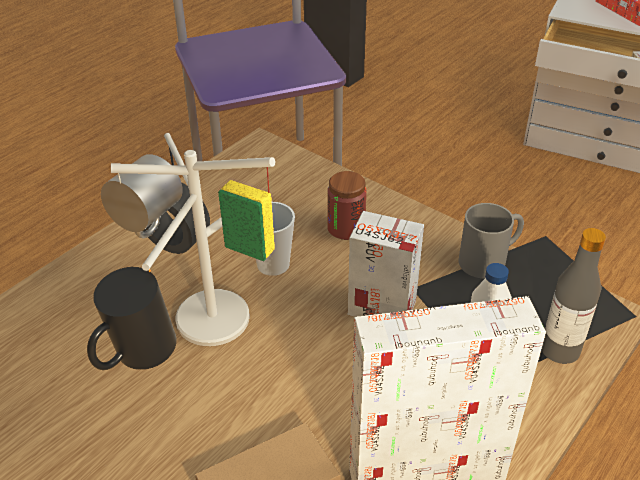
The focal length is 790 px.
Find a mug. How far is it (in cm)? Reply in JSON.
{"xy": [486, 243], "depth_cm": 128.4}
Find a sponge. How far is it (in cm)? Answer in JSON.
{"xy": [247, 220], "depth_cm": 103.6}
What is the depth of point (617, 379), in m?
2.07
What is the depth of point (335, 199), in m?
1.35
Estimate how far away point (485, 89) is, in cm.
316.1
